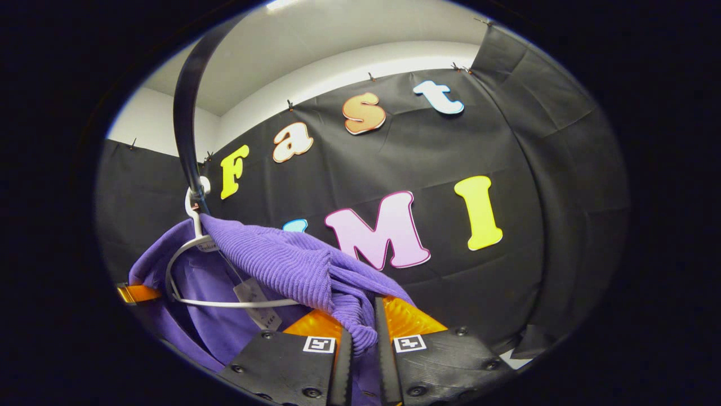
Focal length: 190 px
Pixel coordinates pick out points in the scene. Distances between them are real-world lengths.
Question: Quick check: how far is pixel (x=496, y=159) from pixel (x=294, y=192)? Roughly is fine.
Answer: Somewhere around 85 cm.

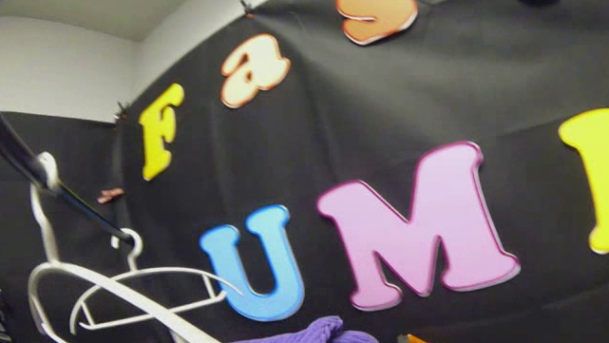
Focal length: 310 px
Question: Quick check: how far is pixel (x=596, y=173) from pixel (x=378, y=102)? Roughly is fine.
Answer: Somewhere around 45 cm.

